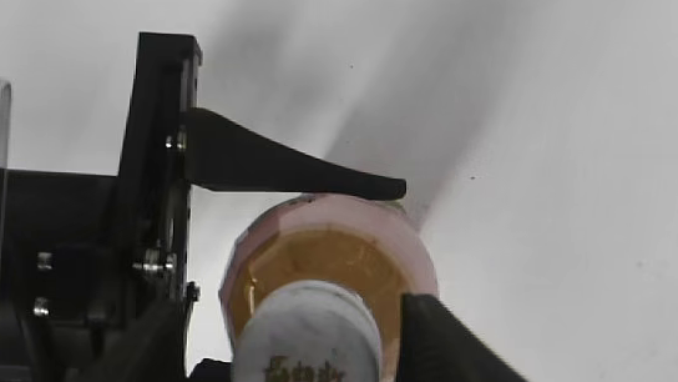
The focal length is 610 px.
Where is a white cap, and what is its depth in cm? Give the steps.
Position in the image: (308, 351)
Edge pixels: (233, 364), (380, 364)
Size in pixels = 380 − 233 = 147 px
Physical size ≈ 2.8 cm
Distance from the camera = focal length × physical size ÷ size in pixels = 610 × 2.8 ÷ 147 = 11.6 cm
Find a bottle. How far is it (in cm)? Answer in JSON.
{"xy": [322, 270], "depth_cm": 15.4}
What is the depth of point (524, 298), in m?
0.324
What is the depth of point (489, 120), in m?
0.313
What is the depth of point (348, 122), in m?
0.325
